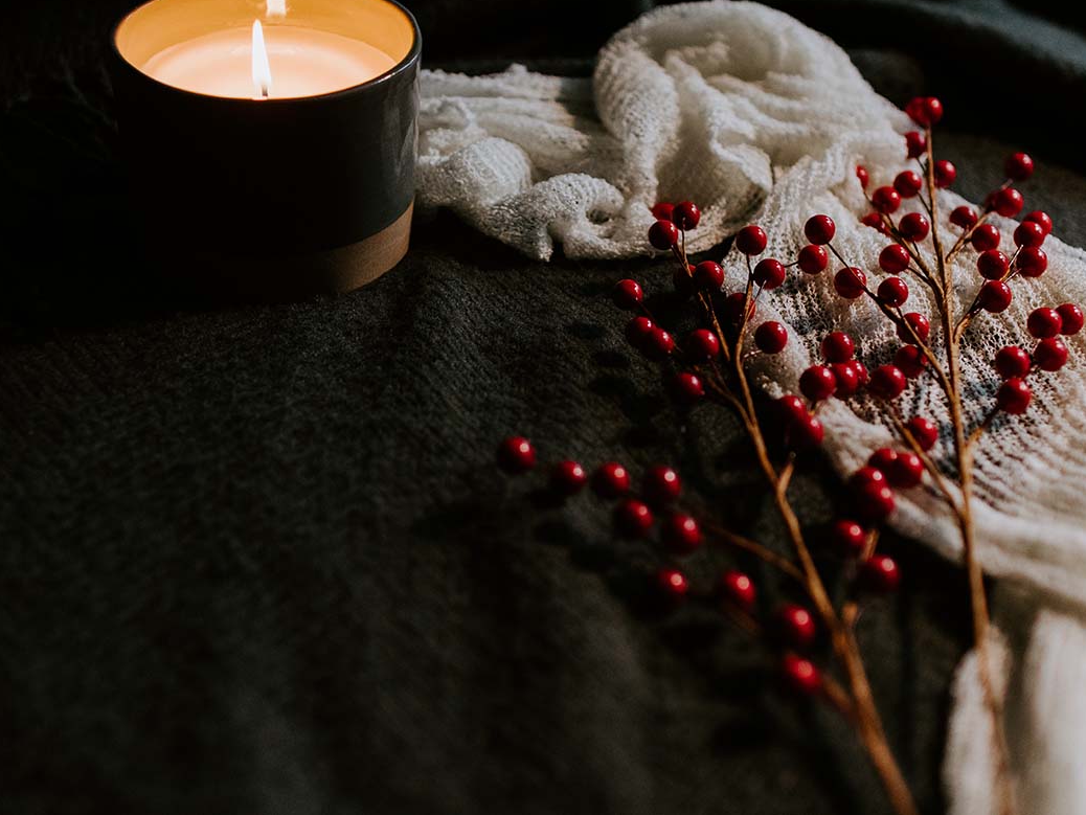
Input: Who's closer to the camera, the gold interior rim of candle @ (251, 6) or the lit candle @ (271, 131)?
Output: the lit candle
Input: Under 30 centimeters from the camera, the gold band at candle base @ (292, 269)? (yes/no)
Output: no
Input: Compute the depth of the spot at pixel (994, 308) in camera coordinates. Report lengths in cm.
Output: 42.6 centimeters
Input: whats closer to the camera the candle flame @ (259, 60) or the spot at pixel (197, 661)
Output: the spot at pixel (197, 661)
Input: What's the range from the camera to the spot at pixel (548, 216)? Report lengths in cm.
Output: 45.7 centimeters
